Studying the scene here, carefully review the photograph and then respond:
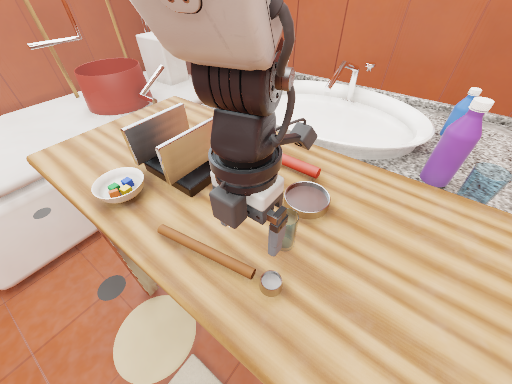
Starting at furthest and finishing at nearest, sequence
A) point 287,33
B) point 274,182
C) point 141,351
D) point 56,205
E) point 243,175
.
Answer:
point 56,205 > point 141,351 > point 274,182 > point 243,175 > point 287,33

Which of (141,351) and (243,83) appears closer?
(243,83)

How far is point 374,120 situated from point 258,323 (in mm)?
787

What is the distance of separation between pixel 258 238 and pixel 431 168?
47.4cm

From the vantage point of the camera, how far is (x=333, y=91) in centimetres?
98.4

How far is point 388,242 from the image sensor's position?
0.418 metres

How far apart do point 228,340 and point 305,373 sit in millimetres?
101

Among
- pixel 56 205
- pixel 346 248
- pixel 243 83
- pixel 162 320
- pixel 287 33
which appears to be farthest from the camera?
pixel 56 205

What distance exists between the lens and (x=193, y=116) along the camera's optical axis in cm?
77.9

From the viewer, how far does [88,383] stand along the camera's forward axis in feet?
3.021

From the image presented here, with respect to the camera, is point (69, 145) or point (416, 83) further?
point (416, 83)

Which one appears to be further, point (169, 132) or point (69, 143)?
point (69, 143)

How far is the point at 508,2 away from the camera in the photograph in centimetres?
91.1

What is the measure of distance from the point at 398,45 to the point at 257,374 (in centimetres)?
146.7

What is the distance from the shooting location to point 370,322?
0.326 meters

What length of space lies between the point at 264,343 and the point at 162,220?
281 millimetres

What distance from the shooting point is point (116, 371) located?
0.947 m

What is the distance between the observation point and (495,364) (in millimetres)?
290

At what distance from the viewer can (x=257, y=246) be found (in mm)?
416

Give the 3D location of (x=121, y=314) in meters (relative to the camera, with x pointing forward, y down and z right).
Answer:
(1.102, 0.560, -0.615)

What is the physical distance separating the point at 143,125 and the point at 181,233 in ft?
0.852

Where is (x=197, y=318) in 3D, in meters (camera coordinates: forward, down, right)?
(0.340, 0.178, -0.082)

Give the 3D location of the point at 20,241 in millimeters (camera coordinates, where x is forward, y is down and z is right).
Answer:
(1117, 229, -1091)
